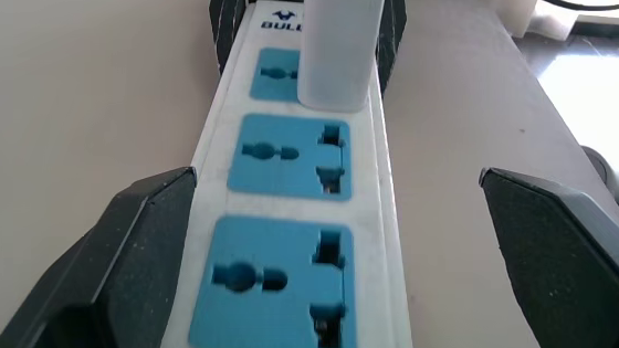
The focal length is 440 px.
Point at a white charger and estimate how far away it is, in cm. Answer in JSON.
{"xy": [346, 16], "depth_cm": 12.5}
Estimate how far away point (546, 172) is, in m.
0.18
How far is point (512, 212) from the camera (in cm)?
8.9
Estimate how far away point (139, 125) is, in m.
0.19
